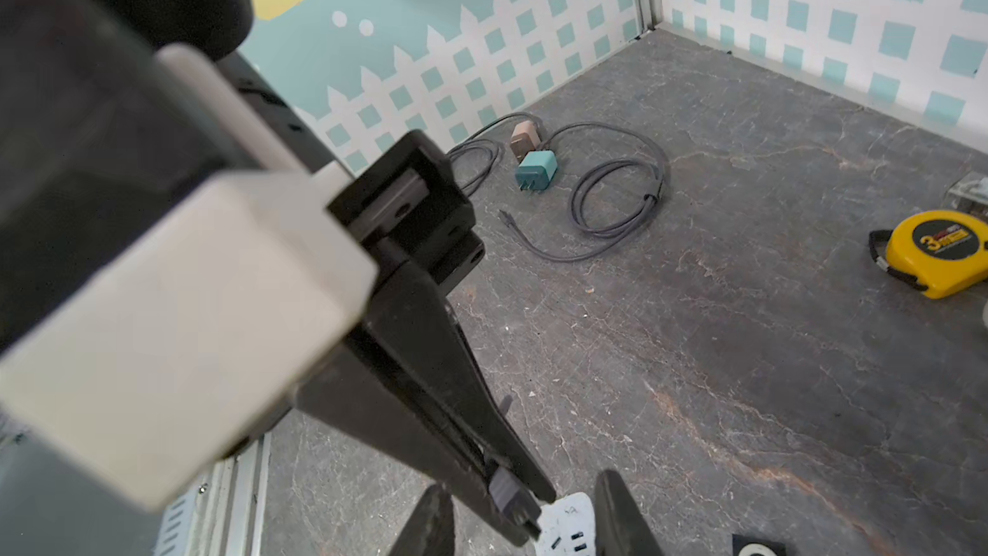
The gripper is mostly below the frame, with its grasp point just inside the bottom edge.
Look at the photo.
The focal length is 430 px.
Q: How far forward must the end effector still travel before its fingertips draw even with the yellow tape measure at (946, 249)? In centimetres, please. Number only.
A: 21.0
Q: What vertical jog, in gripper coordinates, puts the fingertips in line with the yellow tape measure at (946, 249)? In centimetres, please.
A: 3.0 down
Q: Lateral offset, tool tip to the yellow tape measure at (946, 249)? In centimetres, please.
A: 29.6 right
